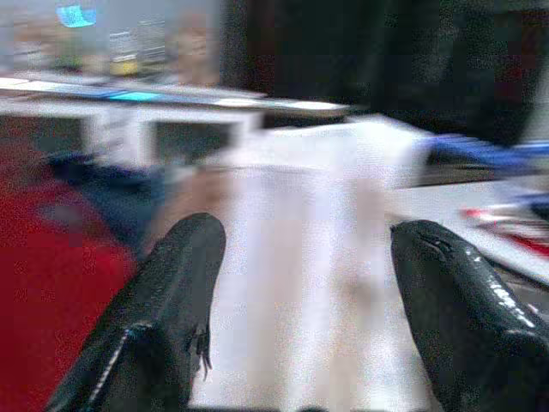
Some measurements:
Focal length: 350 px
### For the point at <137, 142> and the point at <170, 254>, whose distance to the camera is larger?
point at <137, 142>

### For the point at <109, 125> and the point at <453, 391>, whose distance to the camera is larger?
point at <109, 125>

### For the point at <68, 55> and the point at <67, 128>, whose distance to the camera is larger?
point at <68, 55>

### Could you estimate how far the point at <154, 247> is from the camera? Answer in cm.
8.0

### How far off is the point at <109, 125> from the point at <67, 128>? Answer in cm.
9.4

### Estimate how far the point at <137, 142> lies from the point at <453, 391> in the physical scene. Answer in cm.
90.9

